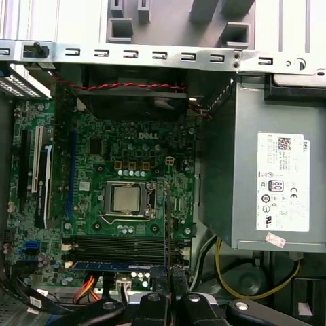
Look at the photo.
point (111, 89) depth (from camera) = 21 cm
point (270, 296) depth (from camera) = 35 cm
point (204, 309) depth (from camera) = 10 cm
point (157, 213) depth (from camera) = 35 cm
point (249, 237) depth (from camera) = 21 cm
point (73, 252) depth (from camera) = 34 cm
